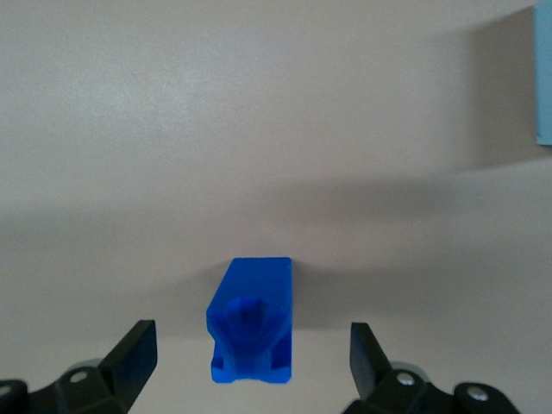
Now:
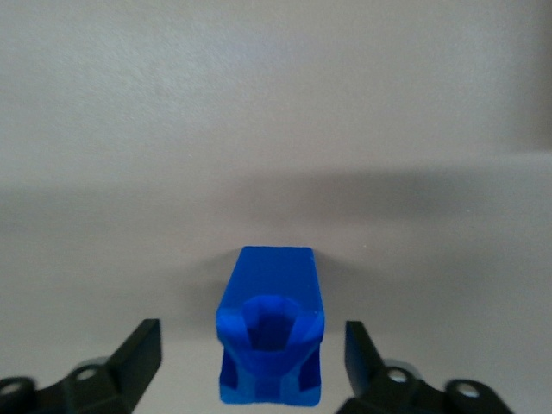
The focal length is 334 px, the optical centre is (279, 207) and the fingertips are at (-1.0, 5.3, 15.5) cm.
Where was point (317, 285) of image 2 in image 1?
[290, 287]
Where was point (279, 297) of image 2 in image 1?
[256, 298]
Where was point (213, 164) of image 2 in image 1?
[206, 187]
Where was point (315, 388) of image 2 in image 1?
[285, 368]
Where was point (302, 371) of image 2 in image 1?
[272, 354]
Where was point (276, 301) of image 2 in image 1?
[254, 300]
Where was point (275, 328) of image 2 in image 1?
[253, 322]
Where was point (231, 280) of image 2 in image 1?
[220, 286]
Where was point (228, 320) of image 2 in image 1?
[215, 317]
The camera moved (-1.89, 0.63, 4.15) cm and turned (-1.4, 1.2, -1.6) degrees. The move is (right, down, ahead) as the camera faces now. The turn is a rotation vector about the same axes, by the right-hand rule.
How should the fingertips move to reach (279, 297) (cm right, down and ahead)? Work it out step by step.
Match in image 1: (256, 298)
Lens distortion: small
Without the rotation = (256, 298) rotated by (1.4, -1.2, 1.6) degrees = (247, 289)
Disparity in x = 247 − 279 = -32 px
Pixels from centre = 247 − 279 = -32 px
Depth = (focal length × move right − pixels from centre × move ahead) ÷ disparity = (334 × (-1.89) − (-32) × 4.15) ÷ (-32) = (-631.26 − (-132.8)) ÷ (-32) = -498.46 ÷ (-32) = 15.6 cm
Right of the camera = (x − centre x) × depth ÷ focal length = (279 − 279) × 15.6 ÷ 334 = 0.0 cm
Down from the camera = (y − centre y) × depth ÷ focal length = (297 − 207) × 15.6 ÷ 334 = 4.2 cm
Offset = (right, down, depth) − fingertips = (0.0, 4.2, 15.6) − (-1.0, 5.3, 15.5) = (1.0, -1.1, 0.1) cm
Between the fingers? maybe
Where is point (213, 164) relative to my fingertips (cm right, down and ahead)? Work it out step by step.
Match in image 1: (206, 187)
Lens distortion: small
Without the rotation = (206, 187) rotated by (1.4, -1.2, 1.6) degrees = (199, 177)
Disparity in x = 199 − 213 = -14 px
Pixels from centre = 199 − 279 = -80 px
Depth = (focal length × move right − pixels from centre × move ahead) ÷ disparity = (334 × (-1.89) − (-80) × 4.15) ÷ (-14) = (-631.26 − (-332)) ÷ (-14) = -299.26 ÷ (-14) = 21.4 cm
Right of the camera = (x − centre x) × depth ÷ focal length = (213 − 279) × 21.4 ÷ 334 = -4.2 cm
Down from the camera = (y − centre y) × depth ÷ focal length = (164 − 207) × 21.4 ÷ 334 = -2.8 cm
Offset = (right, down, depth) − fingertips = (-4.2, -2.8, 21.4) − (-1.0, 5.3, 15.5) = (-3.2, -8.1, 5.9) cm
Between the fingers? no
